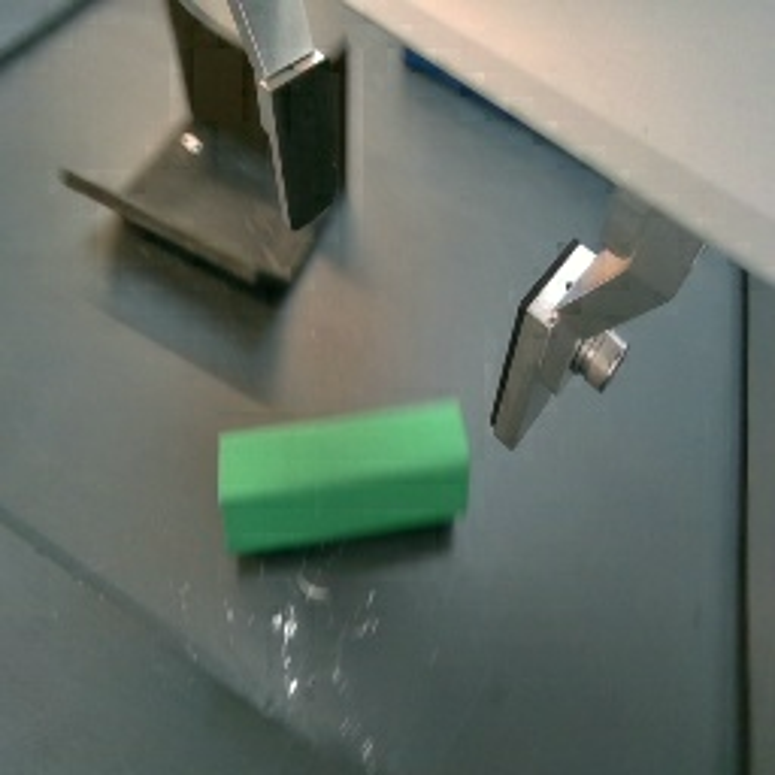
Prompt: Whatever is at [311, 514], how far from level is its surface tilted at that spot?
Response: 63 degrees.

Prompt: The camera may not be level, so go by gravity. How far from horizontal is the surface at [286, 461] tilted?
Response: 1 degree.

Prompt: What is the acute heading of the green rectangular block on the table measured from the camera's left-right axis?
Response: 10 degrees.

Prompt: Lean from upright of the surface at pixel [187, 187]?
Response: 90 degrees.

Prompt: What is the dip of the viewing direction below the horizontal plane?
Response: 56 degrees.

